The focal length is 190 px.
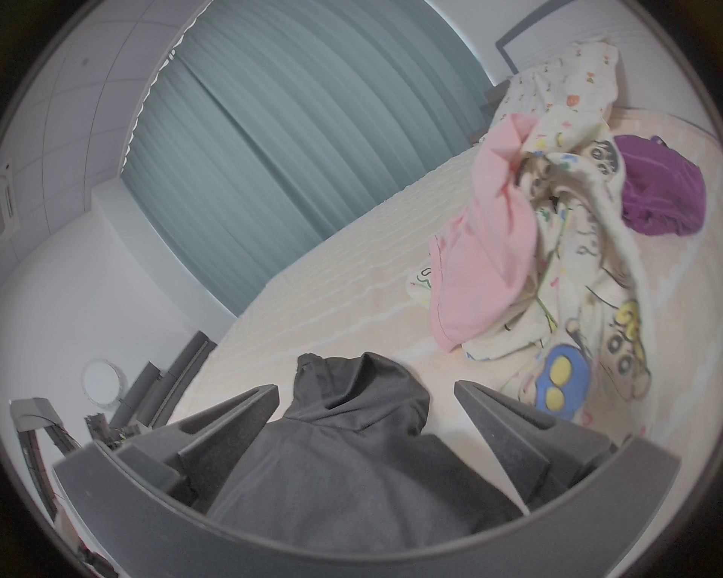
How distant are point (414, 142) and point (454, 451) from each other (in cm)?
147.9

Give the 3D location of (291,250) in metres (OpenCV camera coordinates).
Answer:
(-0.621, -0.335, 1.650)

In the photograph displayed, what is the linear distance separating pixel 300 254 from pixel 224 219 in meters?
0.83

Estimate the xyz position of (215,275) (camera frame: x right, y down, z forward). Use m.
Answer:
(-1.667, -0.151, 1.916)

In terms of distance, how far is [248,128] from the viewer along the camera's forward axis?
1064 mm

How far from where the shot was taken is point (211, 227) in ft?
5.14

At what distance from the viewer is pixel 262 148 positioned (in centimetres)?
116.4

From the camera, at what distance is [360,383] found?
17.6cm

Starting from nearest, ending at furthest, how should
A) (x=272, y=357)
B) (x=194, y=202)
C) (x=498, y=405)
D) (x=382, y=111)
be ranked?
(x=498, y=405)
(x=272, y=357)
(x=382, y=111)
(x=194, y=202)

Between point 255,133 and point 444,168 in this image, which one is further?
point 255,133

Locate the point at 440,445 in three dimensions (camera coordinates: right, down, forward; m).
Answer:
(0.055, 0.109, 0.108)

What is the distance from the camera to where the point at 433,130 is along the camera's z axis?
3.335 feet

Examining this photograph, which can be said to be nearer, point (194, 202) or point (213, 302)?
point (194, 202)

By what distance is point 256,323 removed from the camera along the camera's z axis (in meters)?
0.69

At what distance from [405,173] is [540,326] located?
1366mm

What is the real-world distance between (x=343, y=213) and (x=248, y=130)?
3.254 feet

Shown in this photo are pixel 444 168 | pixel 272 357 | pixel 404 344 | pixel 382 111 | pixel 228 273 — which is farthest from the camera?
pixel 228 273

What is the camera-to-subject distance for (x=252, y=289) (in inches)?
78.83

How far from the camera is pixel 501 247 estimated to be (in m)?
0.11

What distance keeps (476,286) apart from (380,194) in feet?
4.39

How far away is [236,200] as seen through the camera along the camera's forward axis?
4.643ft

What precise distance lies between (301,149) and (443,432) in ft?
5.21

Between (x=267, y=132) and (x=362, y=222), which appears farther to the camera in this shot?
(x=267, y=132)
